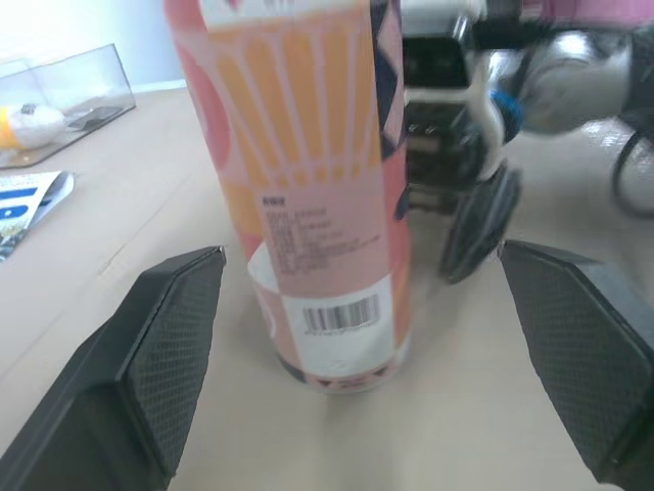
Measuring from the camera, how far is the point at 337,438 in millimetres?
155

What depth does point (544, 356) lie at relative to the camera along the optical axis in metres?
0.083

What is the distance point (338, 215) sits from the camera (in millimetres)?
120

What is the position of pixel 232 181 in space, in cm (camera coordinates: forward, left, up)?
(12.0, 2.9, 1.9)

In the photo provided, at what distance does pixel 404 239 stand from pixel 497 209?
7.5cm

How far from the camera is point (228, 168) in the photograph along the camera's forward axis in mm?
117

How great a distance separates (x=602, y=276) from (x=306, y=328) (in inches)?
3.86

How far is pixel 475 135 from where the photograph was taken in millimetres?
207

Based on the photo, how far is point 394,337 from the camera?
0.517 feet

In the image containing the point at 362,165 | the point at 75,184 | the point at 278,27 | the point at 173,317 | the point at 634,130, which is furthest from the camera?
the point at 75,184

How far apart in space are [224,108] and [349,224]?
4.8 centimetres

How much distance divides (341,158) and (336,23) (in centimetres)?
3.3

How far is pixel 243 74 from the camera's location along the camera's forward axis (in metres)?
0.097

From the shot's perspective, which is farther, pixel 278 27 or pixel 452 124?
pixel 452 124

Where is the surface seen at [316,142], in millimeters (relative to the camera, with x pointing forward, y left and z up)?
(106, 3, 27)

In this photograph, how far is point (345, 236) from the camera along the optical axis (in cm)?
12.4

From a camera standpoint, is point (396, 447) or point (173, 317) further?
point (396, 447)

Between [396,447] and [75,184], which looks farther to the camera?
[75,184]

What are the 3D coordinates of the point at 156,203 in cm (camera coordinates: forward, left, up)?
(36.1, 15.5, 3.7)

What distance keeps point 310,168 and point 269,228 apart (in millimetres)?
25

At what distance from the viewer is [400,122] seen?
120 millimetres

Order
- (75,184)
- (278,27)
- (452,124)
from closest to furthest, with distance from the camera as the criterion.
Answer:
(278,27), (452,124), (75,184)

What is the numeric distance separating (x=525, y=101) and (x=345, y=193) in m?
0.210
